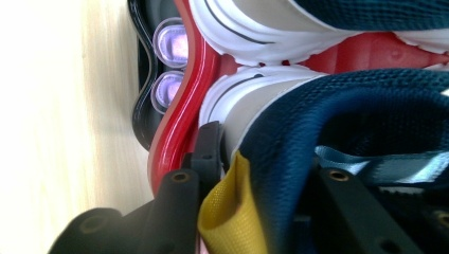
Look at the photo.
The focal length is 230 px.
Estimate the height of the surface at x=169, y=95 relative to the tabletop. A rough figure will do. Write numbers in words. Thirteen centimetres
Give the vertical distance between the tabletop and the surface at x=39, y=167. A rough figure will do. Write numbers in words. Zero centimetres
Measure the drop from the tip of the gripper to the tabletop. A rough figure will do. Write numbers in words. Thirty-six centimetres
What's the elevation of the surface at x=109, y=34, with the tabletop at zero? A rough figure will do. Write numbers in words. Zero centimetres
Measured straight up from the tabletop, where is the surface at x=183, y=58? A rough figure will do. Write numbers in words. Thirteen centimetres
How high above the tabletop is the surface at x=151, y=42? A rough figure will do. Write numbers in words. Eleven centimetres
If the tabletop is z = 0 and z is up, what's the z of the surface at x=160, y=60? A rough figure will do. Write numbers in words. Twelve centimetres
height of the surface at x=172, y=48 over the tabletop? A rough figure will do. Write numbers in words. Thirteen centimetres
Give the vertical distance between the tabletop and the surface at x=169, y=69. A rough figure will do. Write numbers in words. Twelve centimetres
